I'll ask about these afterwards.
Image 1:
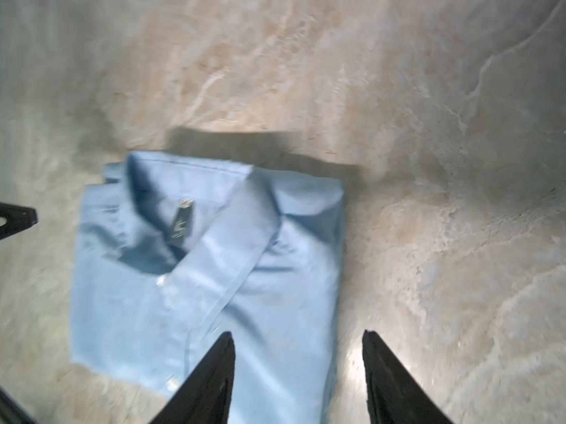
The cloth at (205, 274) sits 0.185 m from the camera.
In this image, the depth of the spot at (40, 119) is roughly 0.400 m.
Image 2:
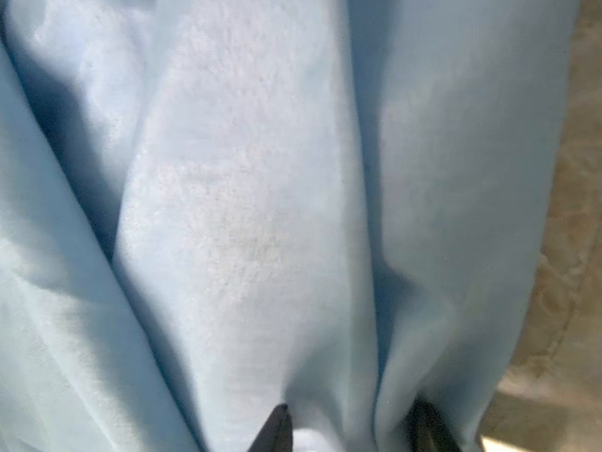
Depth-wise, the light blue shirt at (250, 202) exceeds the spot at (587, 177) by 0.025 m.
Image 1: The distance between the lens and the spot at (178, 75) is 0.264 m.
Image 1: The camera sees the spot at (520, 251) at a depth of 0.138 m.
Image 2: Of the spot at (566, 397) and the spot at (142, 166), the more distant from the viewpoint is the spot at (142, 166).
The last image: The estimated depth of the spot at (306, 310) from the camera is 0.095 m.
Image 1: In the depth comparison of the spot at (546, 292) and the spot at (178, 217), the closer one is the spot at (546, 292).
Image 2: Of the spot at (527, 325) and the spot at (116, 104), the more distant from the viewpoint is the spot at (116, 104).
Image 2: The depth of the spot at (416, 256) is 0.082 m.
